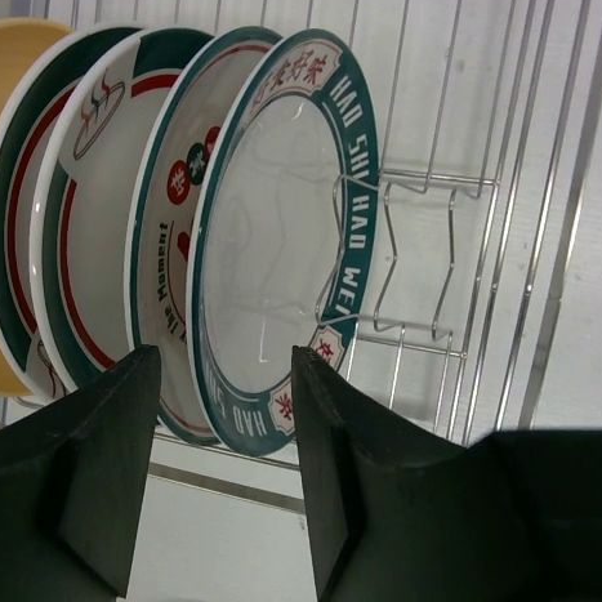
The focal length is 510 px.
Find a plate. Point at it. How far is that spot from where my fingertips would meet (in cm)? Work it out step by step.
Where the fingertips would meet: pixel (223, 355), depth ≈ 14.9 cm
Plate: pixel (298, 130), depth ≈ 23.9 cm
Forward = object depth - fingertip depth = 23.9 - 14.9 = 9.0 cm
Right of the fingertips ≈ 3.2 cm
Down from the fingertips ≈ -9.6 cm
Straight-line distance = √(forward² + right² + down²) = √(9.0² + 3.2² + (-9.6)²) = 13.5 cm
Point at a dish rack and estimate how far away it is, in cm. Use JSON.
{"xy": [487, 74], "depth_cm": 31.5}
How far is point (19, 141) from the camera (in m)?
0.187
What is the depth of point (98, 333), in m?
0.223
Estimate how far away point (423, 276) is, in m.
0.336
